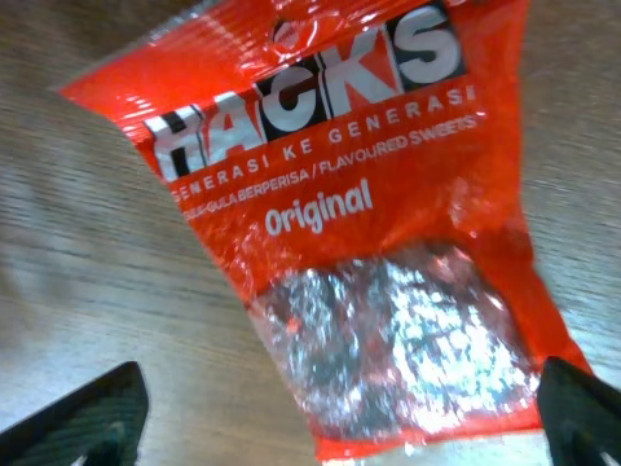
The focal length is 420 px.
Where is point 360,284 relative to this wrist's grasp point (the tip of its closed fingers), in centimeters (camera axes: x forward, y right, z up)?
(1.8, 0.7, 2.0)

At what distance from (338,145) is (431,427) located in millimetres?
98

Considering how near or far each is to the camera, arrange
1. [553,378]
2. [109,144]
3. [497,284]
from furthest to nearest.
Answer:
[109,144] > [497,284] > [553,378]

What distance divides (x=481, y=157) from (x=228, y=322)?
11.8 cm

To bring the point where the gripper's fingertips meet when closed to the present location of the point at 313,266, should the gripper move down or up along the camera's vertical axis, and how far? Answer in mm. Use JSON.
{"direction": "up", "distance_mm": 25}

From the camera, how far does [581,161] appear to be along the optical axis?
0.405 ft

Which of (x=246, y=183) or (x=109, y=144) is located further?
(x=109, y=144)

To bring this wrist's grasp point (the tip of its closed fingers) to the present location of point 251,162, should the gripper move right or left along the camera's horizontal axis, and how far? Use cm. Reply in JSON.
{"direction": "left", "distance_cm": 2.2}

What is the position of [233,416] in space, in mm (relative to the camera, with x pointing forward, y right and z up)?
(197, -35, -85)

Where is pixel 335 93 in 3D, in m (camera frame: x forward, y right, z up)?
(0.103, 0.006, 0.034)

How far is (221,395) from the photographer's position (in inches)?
7.57

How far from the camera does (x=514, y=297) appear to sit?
0.12 metres

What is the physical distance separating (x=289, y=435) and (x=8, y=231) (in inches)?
5.72

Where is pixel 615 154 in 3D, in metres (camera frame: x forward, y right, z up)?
(0.121, 0.094, 0.024)

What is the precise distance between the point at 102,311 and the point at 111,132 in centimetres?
7.7

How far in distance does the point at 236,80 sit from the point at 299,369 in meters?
0.09

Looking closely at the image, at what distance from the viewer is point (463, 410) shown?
131 millimetres

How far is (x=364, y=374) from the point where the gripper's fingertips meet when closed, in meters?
0.04

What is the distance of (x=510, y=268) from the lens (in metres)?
0.12

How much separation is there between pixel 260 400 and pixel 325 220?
0.382 feet

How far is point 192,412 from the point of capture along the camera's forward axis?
20.0 cm

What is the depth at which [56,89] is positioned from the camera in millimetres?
142

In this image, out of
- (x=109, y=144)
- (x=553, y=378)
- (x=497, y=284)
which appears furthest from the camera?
(x=109, y=144)

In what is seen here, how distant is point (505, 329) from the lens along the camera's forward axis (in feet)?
0.38

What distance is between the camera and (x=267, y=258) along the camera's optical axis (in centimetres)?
11.7

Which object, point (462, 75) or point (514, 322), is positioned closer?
point (462, 75)
